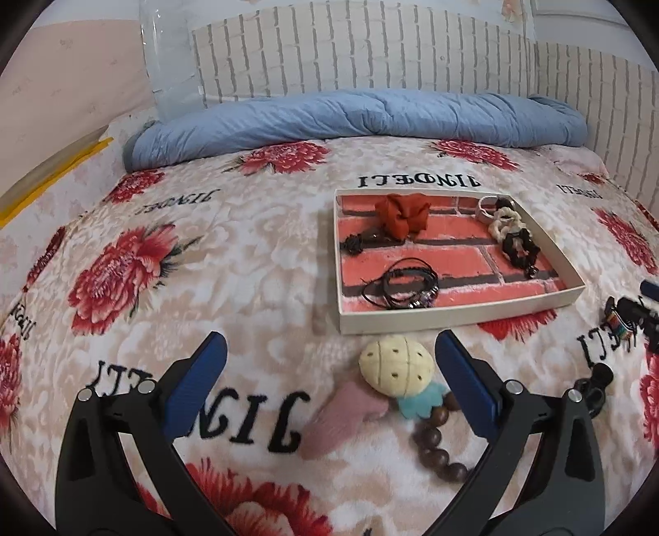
Not the pixel distance, the real one: how far is the black scrunchie at column 519, row 248 from the floral blanket at column 247, row 256 (cm)? A rough figure will do.
39 cm
What distance separates the cream bead charm at column 396, row 365 from the camera (cm)? A rough figure will do.
17 cm
Determine the additional camera distance of the cream scrunchie at column 503, row 221 over the white tray at column 453, row 318. Use cm. A rough figure will do.
11 cm
Can you tell how far the orange scrunchie at column 406, row 215 is from the camera (cm)? A rough figure will do.
31 cm
distance camera the black scrunchie at column 519, row 248
Use cm. A rough figure will do.
29 cm
Estimate the distance from the camera to point column 166, row 382. Use cm. A rough figure will do.
7 cm
